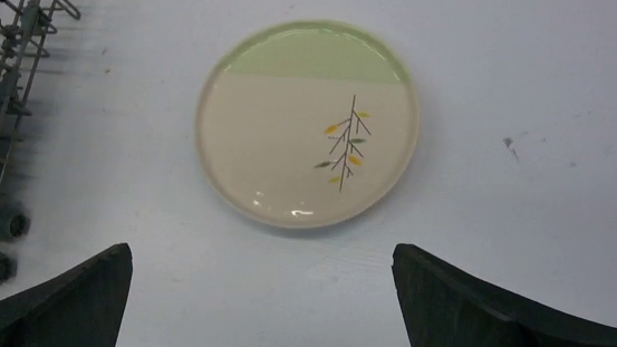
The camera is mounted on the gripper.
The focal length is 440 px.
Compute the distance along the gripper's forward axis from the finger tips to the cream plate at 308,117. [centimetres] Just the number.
25.1
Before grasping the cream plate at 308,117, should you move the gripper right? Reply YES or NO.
YES
